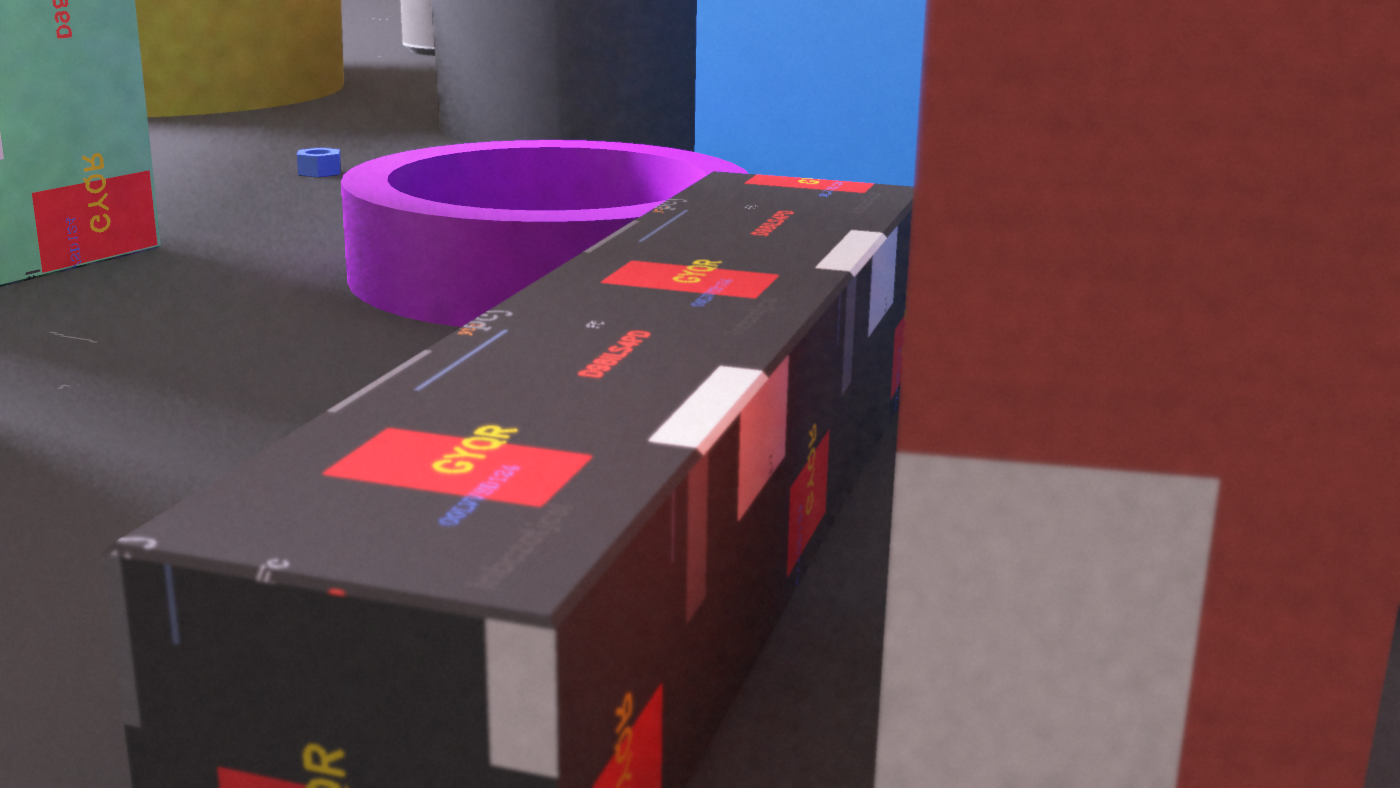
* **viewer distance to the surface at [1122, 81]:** 9 cm
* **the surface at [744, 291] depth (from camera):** 21 cm
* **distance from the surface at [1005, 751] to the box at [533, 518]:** 5 cm
